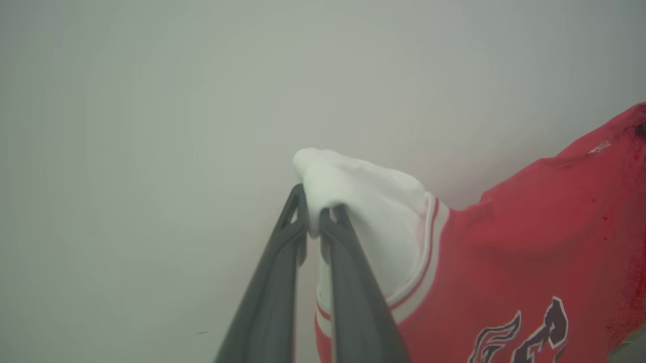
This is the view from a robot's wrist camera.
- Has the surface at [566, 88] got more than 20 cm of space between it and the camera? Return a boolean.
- True
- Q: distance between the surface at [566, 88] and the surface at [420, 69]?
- ~19.4 cm.
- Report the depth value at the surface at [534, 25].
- ~26.6 cm.
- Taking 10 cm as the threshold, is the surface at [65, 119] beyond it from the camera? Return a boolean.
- True
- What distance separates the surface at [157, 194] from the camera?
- ~25.9 cm.
